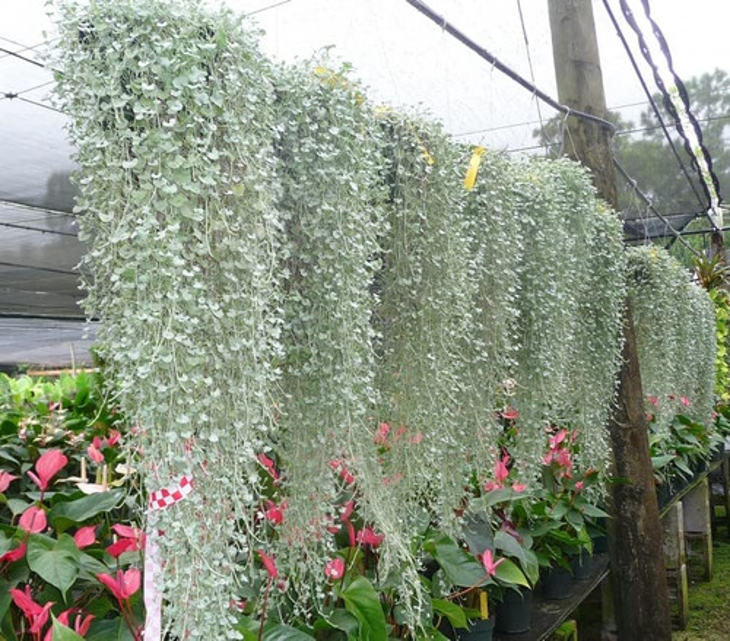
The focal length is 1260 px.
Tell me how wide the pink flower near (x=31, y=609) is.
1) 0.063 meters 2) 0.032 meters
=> 1
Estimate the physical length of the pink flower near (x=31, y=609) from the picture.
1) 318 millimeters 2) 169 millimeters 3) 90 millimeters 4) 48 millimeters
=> 3
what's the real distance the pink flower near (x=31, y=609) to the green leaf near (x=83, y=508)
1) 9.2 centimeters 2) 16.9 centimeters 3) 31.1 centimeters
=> 3
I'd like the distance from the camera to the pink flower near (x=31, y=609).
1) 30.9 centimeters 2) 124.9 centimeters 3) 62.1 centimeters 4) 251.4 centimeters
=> 4
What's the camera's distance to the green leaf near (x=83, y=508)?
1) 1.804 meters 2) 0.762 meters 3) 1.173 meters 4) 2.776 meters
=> 4
